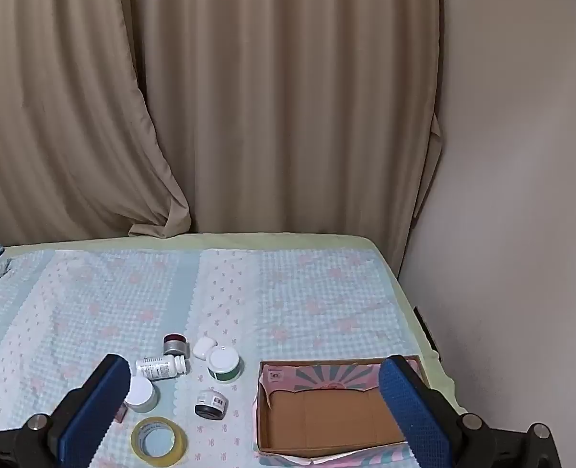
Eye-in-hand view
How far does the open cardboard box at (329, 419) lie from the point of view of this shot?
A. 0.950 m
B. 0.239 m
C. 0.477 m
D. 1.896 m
C
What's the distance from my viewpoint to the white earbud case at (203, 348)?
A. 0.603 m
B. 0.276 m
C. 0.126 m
A
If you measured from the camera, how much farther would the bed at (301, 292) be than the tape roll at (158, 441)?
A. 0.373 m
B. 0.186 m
A
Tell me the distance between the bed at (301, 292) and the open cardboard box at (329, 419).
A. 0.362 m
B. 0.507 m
A
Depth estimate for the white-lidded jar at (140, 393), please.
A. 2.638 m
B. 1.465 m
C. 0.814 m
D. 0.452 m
D
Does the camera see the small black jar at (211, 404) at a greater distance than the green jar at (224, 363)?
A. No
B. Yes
A
